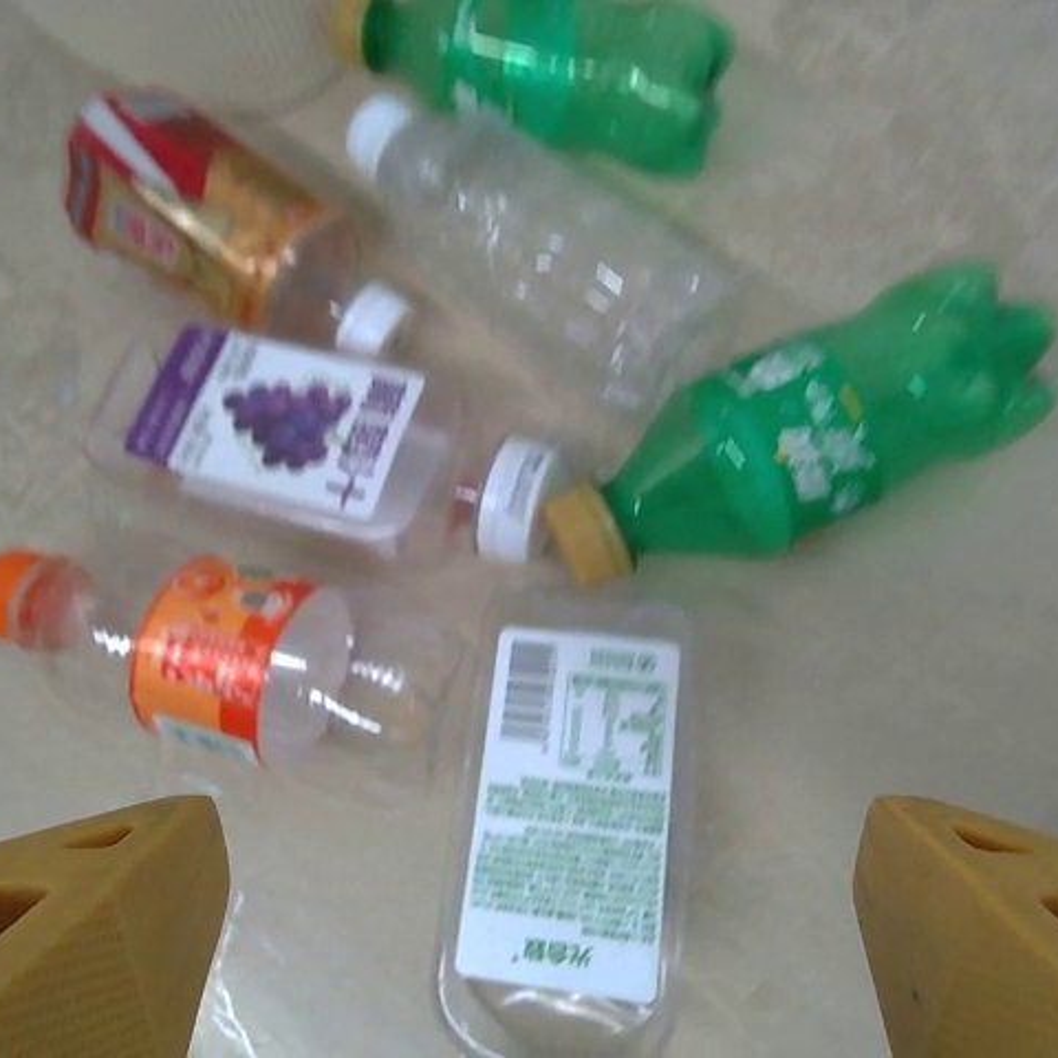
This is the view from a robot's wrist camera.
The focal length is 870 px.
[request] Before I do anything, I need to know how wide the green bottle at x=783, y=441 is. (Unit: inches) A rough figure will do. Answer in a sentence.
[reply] Side to side, the width of the green bottle at x=783, y=441 is about 2 in.
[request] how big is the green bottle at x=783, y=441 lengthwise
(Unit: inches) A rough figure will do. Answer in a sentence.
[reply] At its longest, the green bottle at x=783, y=441 measures roughly 6 in.
